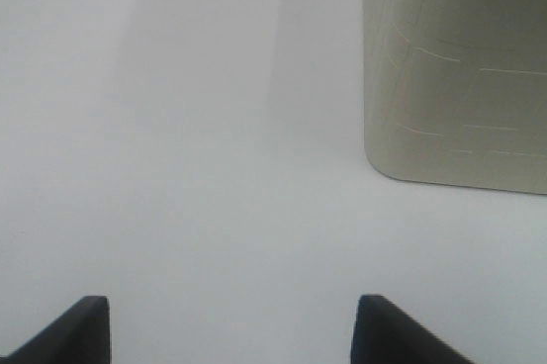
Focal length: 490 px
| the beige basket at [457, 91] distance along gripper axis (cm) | 20.4 |
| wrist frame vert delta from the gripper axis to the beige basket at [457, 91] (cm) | up: 2.7 |
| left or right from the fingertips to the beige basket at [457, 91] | right |
